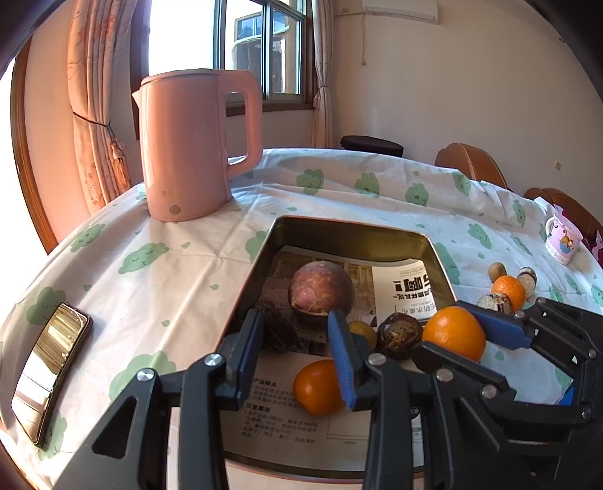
From where this photo was taken, how far away is the spot at pixel x=207, y=265?
=> 225 mm.
How far does the spot at pixel x=460, y=347 lie from the point of view of this shot?
=> 86 mm.
What is the distance between the camera and the spot at pixel x=245, y=438?
=> 102 mm.
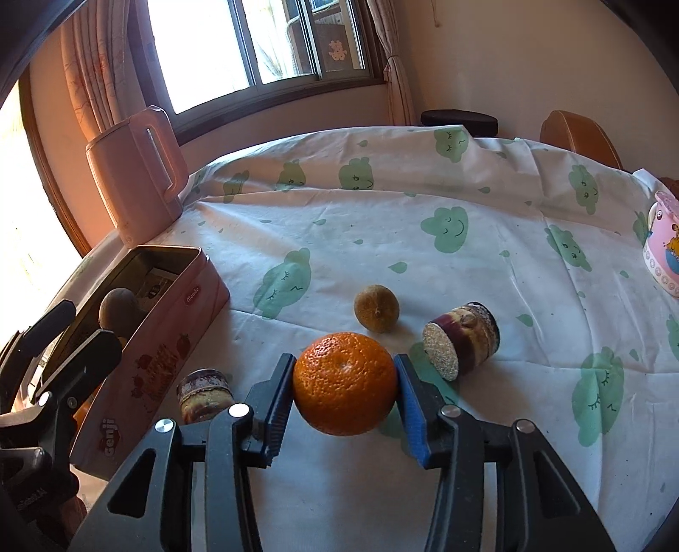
From where this photo was taken, how far away is the spot at pixel x=276, y=142?
=> 342 mm.
How far does the spot at pixel x=497, y=118 lie from the point of view of this shot?
=> 1544 mm.
What is the distance between the camera and the spot at pixel x=273, y=314?
=> 182 mm.
